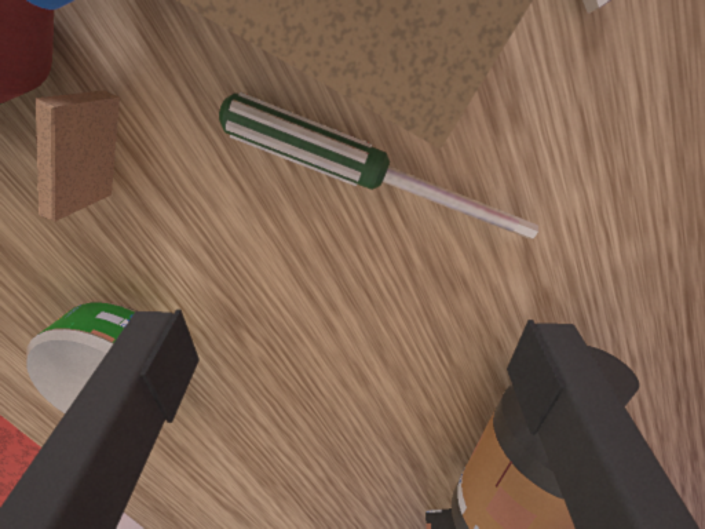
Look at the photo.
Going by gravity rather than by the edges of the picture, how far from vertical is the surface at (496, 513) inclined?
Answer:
about 45 deg
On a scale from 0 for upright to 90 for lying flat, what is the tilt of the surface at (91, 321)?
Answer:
about 0 deg
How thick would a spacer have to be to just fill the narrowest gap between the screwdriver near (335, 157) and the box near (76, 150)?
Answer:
about 5 cm
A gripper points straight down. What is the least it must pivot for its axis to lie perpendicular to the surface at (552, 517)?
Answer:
about 6 deg
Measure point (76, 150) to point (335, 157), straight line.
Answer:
about 11 cm
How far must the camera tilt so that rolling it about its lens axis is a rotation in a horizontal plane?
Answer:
about 30 deg
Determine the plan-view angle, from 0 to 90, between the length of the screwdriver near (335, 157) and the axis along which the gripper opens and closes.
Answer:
about 18 deg
